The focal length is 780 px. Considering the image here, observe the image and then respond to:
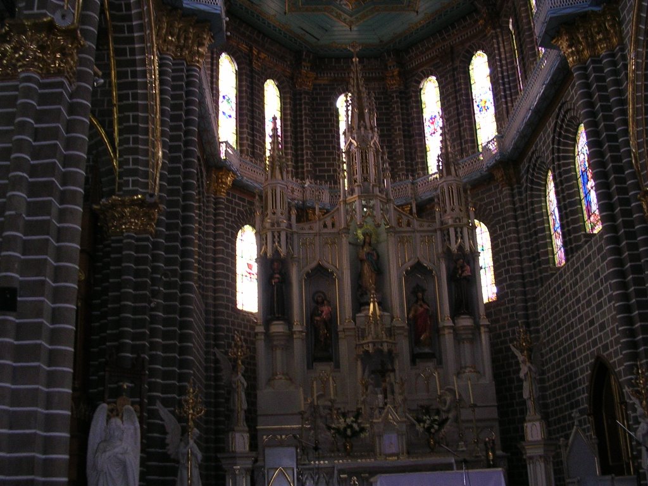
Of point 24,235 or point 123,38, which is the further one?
point 123,38

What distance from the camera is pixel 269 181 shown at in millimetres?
25359

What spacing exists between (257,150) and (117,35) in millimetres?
12470

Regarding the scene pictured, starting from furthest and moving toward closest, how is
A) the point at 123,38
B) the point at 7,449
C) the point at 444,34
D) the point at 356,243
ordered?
the point at 444,34
the point at 356,243
the point at 123,38
the point at 7,449

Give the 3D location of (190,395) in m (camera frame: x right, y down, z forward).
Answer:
(-2.67, 3.03, 15.57)

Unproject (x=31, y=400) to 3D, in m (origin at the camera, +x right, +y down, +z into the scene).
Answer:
(-3.75, 2.03, 10.05)

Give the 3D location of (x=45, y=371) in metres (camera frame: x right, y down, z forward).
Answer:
(-3.68, 1.70, 10.34)

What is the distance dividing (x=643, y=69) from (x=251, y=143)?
49.5ft

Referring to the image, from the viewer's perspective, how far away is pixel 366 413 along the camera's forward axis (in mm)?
21828

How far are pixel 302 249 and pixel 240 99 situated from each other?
24.0 ft

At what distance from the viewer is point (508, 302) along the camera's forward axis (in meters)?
25.5

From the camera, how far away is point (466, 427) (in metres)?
22.4

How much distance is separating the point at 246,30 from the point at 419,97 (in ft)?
24.5

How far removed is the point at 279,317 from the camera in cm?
2405

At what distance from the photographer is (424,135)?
31.4 metres

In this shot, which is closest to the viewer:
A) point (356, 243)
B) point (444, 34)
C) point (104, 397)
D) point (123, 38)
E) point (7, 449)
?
point (7, 449)

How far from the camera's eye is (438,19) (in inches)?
1208

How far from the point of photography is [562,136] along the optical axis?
2284 centimetres

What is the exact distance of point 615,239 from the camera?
18016 mm

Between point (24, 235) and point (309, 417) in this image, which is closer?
point (24, 235)

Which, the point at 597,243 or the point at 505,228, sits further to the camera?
the point at 505,228

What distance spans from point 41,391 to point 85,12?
240 inches

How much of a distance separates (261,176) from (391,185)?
4856mm
